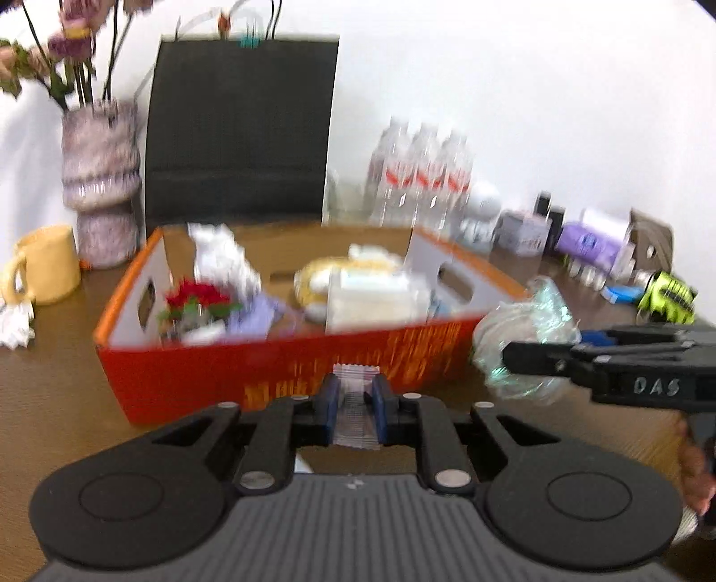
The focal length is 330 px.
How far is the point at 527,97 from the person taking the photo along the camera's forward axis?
58.4cm

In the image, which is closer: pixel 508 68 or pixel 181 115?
pixel 181 115

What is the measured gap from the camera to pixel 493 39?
49.8 cm

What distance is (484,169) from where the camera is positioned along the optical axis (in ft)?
2.122

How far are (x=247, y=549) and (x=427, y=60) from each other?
686 millimetres

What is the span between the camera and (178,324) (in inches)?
9.80

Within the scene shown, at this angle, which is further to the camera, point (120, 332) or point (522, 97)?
point (522, 97)

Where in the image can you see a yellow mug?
(45, 264)

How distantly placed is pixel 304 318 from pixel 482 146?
548 mm

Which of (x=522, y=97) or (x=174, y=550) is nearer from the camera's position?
(x=174, y=550)

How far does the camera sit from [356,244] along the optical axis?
1.401ft

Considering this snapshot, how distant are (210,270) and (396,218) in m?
0.406

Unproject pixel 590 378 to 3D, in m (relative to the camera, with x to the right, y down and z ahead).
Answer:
(0.114, 0.038, 0.130)

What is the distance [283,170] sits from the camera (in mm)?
424

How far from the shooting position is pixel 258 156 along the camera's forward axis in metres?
0.406

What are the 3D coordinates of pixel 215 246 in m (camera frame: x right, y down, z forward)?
(-0.113, -0.043, 0.250)

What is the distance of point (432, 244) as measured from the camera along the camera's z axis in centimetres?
40.8

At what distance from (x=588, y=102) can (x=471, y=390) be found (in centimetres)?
89.9
